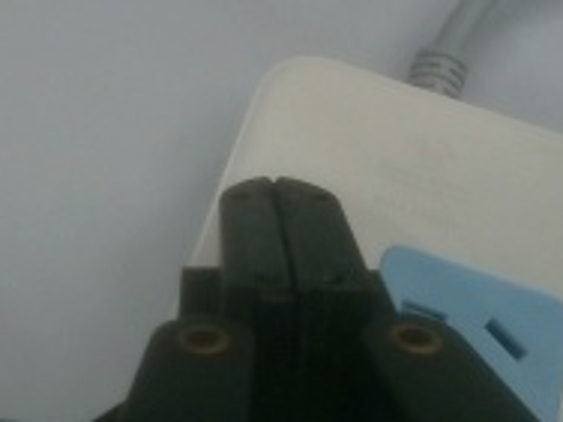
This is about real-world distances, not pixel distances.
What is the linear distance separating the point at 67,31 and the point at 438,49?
8.9 centimetres

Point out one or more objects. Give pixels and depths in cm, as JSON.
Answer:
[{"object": "white strip", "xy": [480, 193], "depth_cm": 12.5}]

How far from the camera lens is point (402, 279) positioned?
0.117 m

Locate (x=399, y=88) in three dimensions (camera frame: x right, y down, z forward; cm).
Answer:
(2.3, -2.4, 13.1)

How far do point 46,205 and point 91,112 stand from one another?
2.5cm

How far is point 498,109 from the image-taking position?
0.167 metres

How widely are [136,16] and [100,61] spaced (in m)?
0.016

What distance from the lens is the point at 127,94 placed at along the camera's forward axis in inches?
6.02

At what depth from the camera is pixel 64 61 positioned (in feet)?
0.502

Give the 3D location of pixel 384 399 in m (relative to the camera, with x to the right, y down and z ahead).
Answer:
(0.010, 0.019, 0.068)

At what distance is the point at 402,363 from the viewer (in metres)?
0.070

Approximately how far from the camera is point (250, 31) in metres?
0.164

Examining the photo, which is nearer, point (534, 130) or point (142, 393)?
point (142, 393)

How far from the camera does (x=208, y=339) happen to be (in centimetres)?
7.2

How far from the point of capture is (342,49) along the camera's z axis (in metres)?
0.166

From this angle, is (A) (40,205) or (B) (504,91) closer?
(A) (40,205)

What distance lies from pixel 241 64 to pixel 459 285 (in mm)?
77

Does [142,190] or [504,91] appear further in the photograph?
[504,91]
